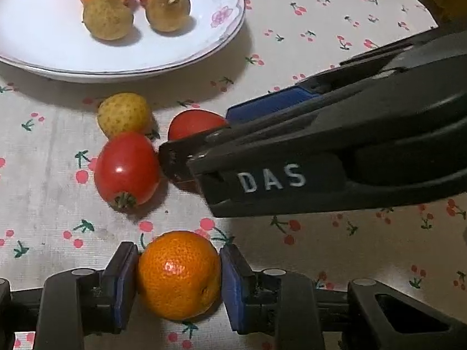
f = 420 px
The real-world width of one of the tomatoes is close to 3 centimeters.
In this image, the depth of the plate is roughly 24 centimeters.
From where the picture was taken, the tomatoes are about 17 centimeters away.
